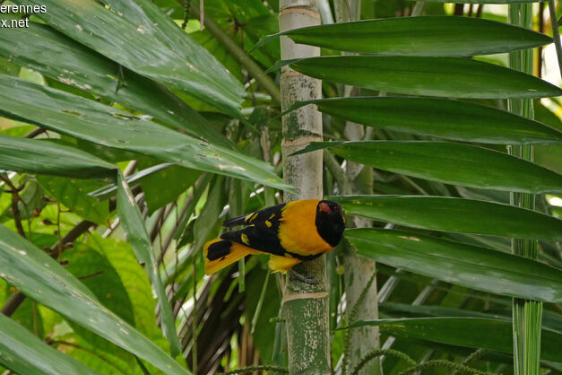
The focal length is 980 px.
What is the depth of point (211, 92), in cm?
95.9
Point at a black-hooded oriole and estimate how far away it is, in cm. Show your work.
Position in the image: (280, 235)
Opposite edges: (204, 253), (342, 219)
Size in the image = √((342 - 204)² + (253 - 219)²) = 142 px
Physical size ≈ 18.6 cm
Depth = focal length · physical size / size in the image = 980 · 18.6 / 142 = 128.4 cm
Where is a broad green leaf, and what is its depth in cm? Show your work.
Position in the image: (421, 35)
Opposite edges: (265, 38), (550, 40)
Size in the image = √((550 - 265)² + (40 - 38)²) = 285 px
Physical size ≈ 32.8 cm
Depth = focal length · physical size / size in the image = 980 · 32.8 / 285 = 112.8 cm
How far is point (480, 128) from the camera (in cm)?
113.4
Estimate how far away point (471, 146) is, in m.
1.140
